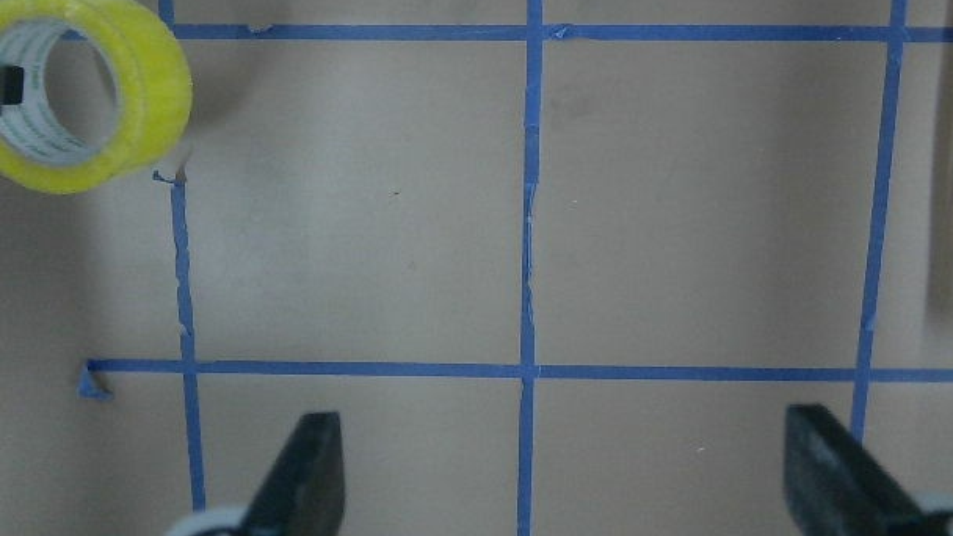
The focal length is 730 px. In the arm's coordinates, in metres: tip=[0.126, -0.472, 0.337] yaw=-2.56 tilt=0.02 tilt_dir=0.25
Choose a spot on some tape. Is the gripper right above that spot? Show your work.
Tape: at (43, 157)
Where the gripper would land: (534, 193)
Error right in the picture ~ -0.275 m
Error up in the picture ~ 0.040 m
Picture right, in the arm's axes = (cos(yaw), sin(yaw)) = (cos(-2.56), sin(-2.56)) = (-0.836, -0.549)
Picture up, in the arm's axes = (-sin(yaw), cos(yaw)) = (0.549, -0.836)
Move = error right * picture right + error up * picture up = -0.275 * (-0.836, -0.549) + 0.040 * (0.549, -0.836) = (0.252, 0.118) m
Target = tip + move = (0.126, -0.472) + (0.252, 0.118) = (0.378, -0.354) m
Distance to move = sqrt(0.252**2 + 0.118**2) = 0.278 m
Lined up (within 0.02 m)? 0.278 >= 0.02, so no
